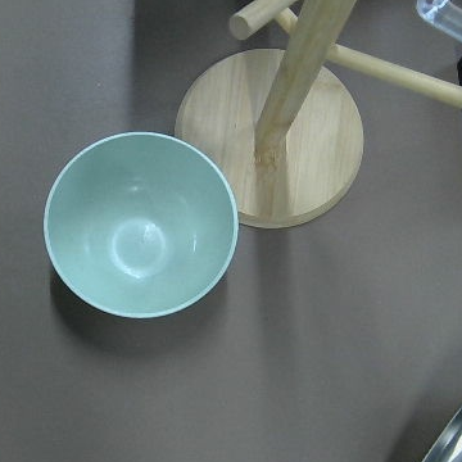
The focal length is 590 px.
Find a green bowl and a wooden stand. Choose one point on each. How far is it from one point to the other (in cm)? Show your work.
Green bowl: pixel (140, 223), depth: about 45.9 cm
Wooden stand: pixel (275, 118), depth: about 42.3 cm
Difference in the image plane: about 12.0 cm
Depth difference = 45.9 - 42.3 = 3.6 cm
Distance = sqrt(difference in the image plane^2 + depth difference^2) = sqrt(12.0^2 + 3.6^2) = 12.5 cm
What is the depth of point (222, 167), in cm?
46.9
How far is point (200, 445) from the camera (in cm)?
43.6
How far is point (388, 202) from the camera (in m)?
0.47
